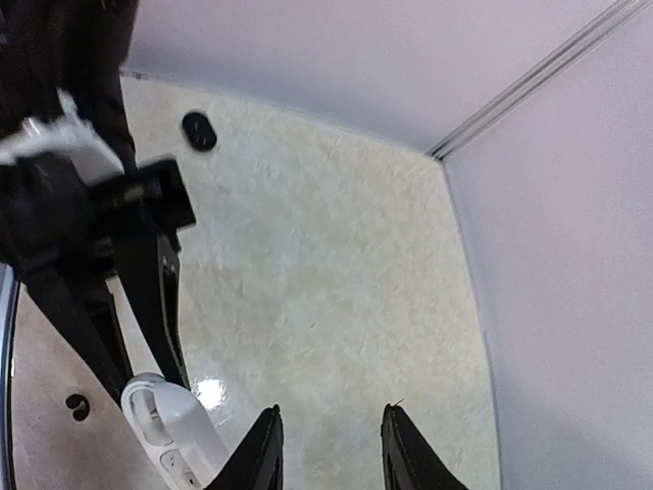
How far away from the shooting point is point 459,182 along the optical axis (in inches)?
28.23

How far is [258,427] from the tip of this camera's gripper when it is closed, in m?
0.02

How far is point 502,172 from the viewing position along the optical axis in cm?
62.1

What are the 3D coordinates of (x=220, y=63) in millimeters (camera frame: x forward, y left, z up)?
(501, 176, 295)

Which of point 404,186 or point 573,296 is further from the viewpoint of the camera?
point 404,186

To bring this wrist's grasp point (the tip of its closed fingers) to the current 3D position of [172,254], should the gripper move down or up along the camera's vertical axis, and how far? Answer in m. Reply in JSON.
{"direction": "up", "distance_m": 0.047}

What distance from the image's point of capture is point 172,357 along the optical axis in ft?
0.45

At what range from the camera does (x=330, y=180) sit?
54.6 cm

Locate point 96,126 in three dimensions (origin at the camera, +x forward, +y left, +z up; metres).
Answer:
(0.142, 0.117, 0.059)

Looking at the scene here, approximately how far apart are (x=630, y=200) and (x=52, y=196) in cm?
62.6

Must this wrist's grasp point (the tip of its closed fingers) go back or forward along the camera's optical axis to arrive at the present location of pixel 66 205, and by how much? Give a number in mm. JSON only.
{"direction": "back", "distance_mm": 26}

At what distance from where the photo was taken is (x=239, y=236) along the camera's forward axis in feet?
1.41

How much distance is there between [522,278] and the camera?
558mm

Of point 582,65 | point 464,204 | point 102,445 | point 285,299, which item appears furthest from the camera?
point 464,204

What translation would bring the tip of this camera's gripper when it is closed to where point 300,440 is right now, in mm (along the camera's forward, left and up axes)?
(268, 33, -177)

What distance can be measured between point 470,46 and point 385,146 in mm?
255

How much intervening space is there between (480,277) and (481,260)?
33 mm

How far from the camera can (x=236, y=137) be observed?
487mm

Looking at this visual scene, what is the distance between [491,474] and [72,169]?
68.3 cm

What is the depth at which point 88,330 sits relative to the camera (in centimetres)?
12.2

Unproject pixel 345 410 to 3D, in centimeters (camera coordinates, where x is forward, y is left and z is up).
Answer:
(40.4, -2.2, -21.0)

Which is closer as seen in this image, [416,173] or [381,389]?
[381,389]

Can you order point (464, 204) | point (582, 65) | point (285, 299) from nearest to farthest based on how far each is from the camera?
point (285, 299)
point (582, 65)
point (464, 204)

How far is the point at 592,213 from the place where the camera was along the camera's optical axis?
1.484 ft

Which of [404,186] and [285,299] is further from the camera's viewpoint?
[404,186]

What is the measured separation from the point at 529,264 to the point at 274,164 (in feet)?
1.53

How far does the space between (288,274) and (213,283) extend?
9.8cm
